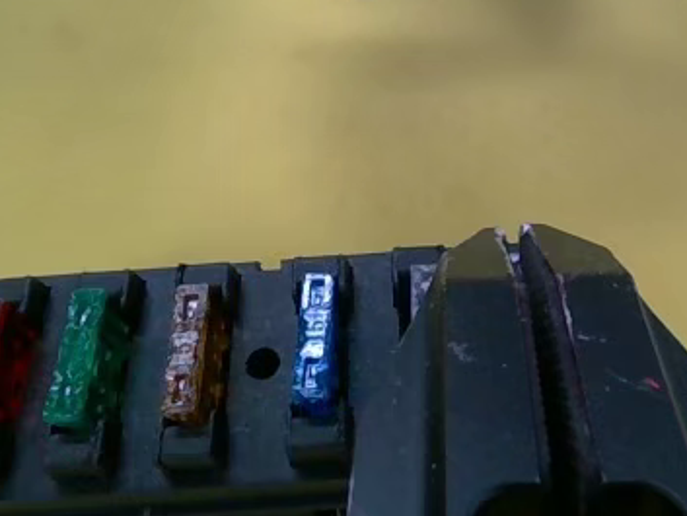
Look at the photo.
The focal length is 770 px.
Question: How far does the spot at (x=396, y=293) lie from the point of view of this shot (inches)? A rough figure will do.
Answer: 5 in

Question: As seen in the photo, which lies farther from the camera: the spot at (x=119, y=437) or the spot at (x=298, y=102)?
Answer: the spot at (x=298, y=102)

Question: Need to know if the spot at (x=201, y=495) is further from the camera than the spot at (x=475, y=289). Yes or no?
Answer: yes

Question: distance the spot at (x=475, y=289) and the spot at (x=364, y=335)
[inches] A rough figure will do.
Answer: 2 in

